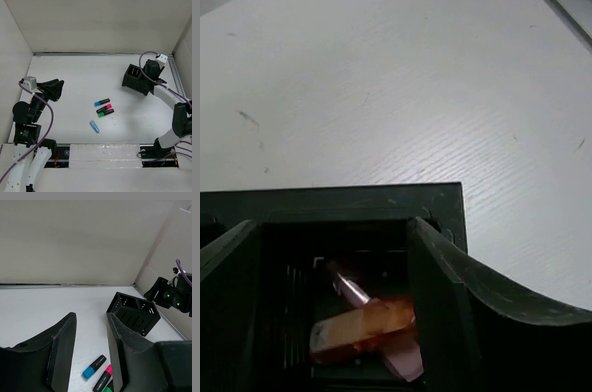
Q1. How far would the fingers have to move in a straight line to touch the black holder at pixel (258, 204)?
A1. 1.9 inches.

